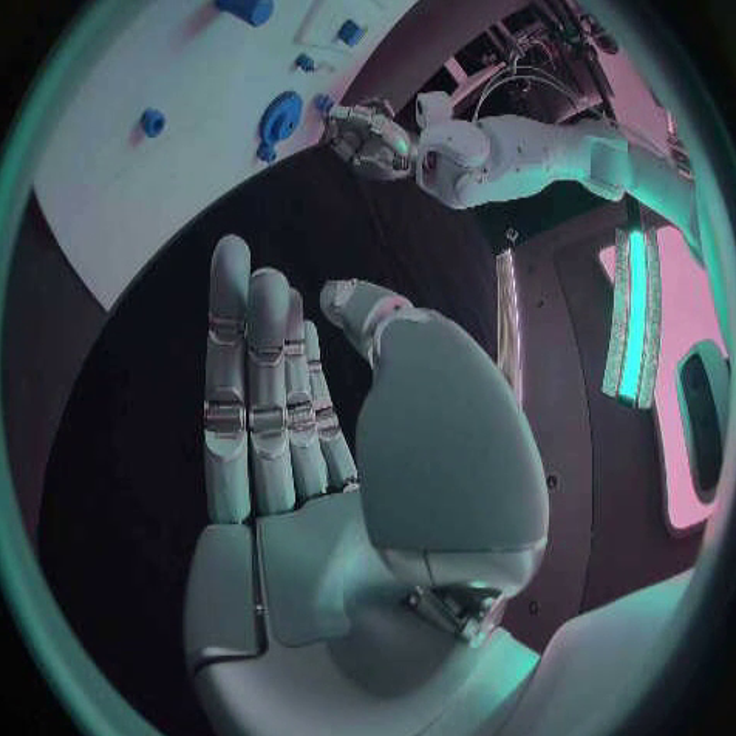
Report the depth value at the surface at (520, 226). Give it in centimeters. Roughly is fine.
205 centimeters.

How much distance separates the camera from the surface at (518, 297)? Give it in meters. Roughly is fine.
1.94 meters or so.

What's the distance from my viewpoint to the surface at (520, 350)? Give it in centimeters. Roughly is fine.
Roughly 171 centimeters.

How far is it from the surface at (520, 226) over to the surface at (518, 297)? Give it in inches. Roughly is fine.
Roughly 35 inches in a straight line.

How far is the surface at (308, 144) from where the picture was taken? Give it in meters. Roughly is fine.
Around 0.28 meters.

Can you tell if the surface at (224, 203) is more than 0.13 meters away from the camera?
yes

